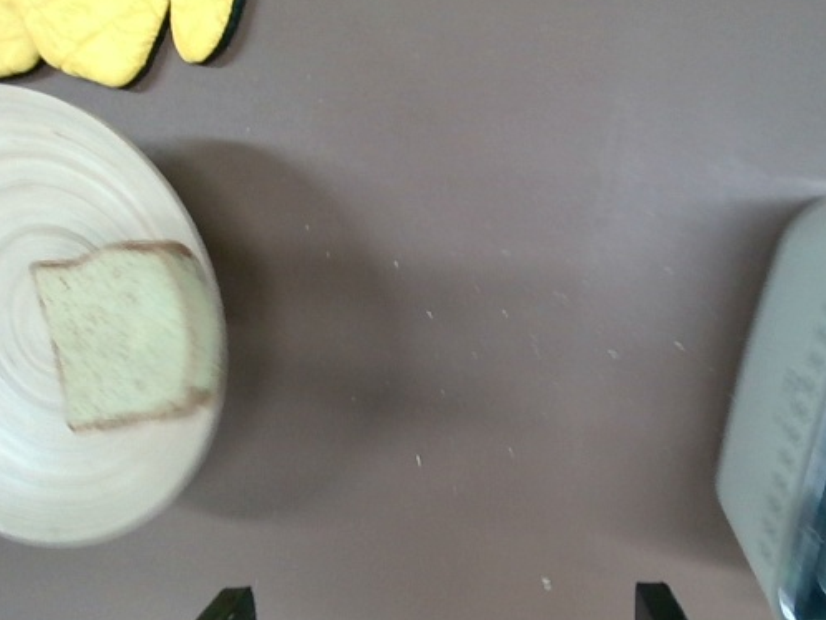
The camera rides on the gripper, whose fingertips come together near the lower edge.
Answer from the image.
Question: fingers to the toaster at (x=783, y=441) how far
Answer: About 246 millimeters.

